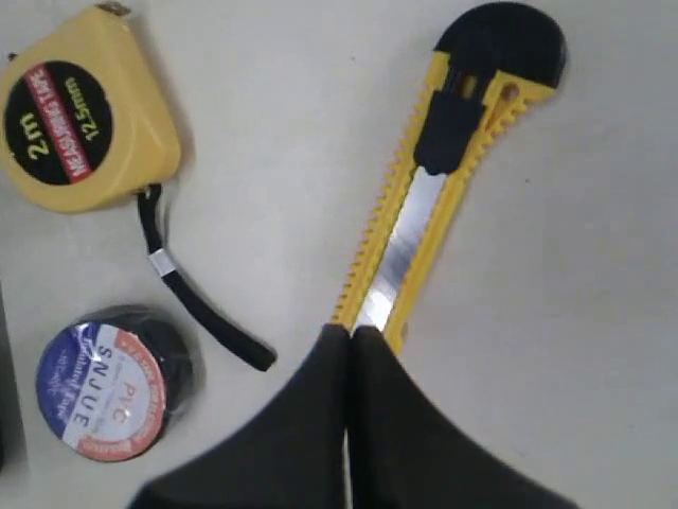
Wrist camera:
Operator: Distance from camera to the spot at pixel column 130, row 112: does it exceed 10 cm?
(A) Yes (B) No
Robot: A
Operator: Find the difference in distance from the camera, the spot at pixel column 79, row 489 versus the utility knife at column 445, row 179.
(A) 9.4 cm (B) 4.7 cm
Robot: B
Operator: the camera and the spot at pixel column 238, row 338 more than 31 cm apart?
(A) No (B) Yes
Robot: A
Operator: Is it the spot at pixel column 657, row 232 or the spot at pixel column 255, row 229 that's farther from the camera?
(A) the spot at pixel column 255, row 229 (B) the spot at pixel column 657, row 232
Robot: A
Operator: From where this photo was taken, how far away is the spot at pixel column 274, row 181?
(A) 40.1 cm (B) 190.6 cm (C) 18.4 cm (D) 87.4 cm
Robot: C
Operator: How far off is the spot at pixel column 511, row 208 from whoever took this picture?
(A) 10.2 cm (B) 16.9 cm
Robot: B
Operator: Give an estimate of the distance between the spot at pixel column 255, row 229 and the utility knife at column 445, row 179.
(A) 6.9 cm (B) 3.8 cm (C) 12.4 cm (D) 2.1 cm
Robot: A
